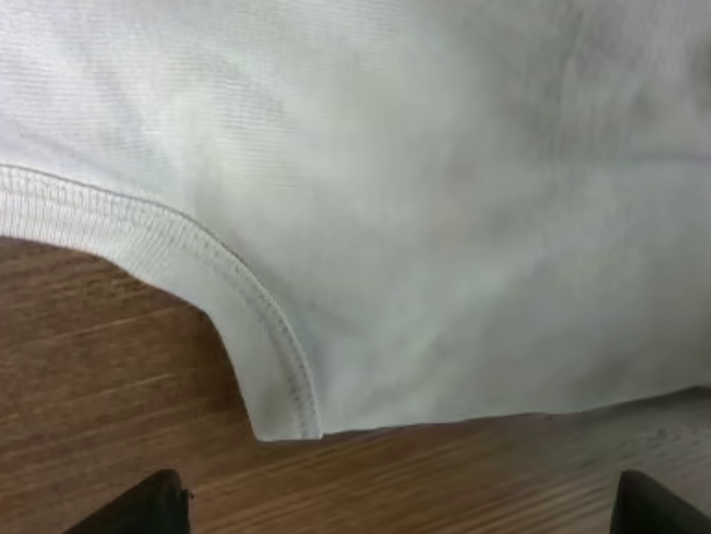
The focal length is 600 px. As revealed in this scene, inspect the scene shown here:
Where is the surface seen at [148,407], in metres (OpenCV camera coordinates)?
(-0.043, 0.030, 0.130)

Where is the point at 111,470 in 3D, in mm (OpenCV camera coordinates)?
(-53, 45, 134)

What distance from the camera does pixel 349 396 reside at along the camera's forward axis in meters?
0.143

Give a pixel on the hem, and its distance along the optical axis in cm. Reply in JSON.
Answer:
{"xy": [257, 324], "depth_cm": 12.8}

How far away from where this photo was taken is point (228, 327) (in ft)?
0.415

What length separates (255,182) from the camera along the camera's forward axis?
4.51 inches

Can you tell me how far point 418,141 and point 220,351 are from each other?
60 mm

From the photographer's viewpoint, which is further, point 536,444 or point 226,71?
point 536,444

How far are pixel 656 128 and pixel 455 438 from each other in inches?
3.69

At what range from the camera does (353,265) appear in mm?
128

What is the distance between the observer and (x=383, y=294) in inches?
5.24

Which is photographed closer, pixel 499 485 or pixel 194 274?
pixel 194 274

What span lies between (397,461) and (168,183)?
9.3cm

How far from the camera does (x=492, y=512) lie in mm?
180

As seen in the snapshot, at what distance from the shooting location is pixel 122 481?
0.447 feet

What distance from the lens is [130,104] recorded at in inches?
4.08

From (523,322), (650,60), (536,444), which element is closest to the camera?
(650,60)

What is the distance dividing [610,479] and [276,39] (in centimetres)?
17.1
